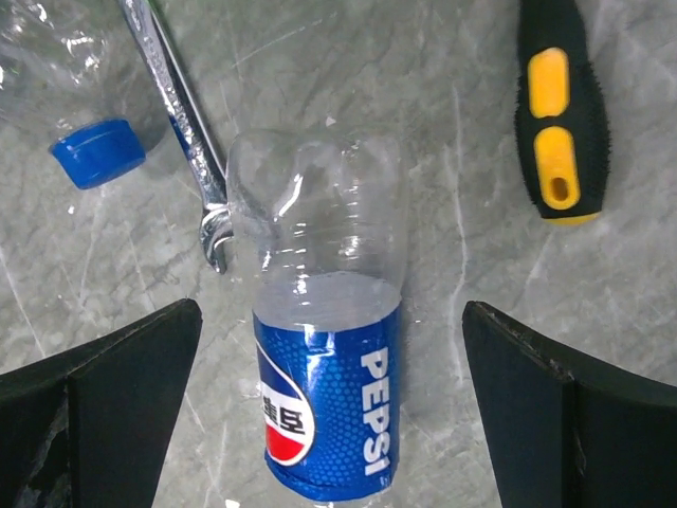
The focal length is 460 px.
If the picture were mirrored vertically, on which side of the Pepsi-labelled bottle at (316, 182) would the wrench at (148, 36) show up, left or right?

left

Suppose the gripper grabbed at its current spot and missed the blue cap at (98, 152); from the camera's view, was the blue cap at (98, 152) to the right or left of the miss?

left

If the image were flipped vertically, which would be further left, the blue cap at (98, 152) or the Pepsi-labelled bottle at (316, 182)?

the blue cap

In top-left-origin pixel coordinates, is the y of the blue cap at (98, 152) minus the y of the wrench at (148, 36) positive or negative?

positive

